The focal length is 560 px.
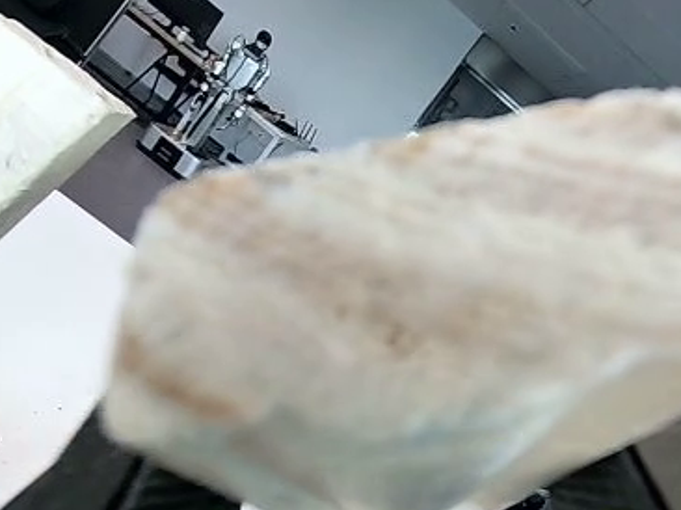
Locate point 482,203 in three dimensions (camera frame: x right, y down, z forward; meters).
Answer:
(0.016, -0.006, 0.063)

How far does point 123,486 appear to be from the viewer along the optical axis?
60 mm

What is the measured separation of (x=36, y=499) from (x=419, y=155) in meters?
0.056

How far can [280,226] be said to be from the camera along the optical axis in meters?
0.064

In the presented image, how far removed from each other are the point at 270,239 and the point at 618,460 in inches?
1.84

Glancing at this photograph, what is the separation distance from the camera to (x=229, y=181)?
6.7 centimetres

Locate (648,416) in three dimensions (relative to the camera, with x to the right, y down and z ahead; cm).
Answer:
(3.4, 1.8, 5.8)

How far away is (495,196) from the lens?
6.3 cm

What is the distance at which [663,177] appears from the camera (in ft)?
0.201

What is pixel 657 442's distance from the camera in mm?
60

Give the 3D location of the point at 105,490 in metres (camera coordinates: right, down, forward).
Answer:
(-0.025, 0.025, 0.059)

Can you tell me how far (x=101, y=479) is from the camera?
0.200 ft

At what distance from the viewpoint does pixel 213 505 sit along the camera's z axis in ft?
0.242

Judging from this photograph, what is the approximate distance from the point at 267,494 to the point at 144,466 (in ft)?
0.046

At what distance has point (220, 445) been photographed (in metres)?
0.060
